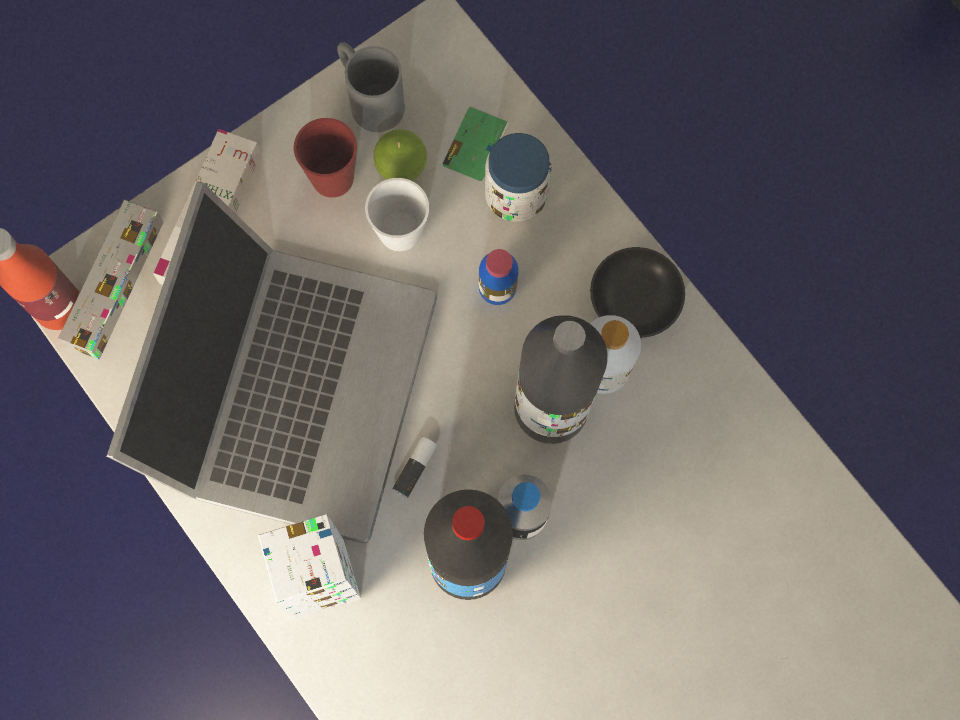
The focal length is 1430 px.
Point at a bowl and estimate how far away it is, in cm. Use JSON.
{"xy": [639, 289], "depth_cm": 171.2}
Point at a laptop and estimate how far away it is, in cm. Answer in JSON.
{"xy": [272, 377], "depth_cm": 167.3}
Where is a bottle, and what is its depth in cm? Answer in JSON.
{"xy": [559, 378], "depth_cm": 142.2}
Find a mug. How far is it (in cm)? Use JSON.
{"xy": [373, 80], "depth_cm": 176.8}
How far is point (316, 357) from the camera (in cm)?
167.8
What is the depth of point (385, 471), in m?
1.65
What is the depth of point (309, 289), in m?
1.70
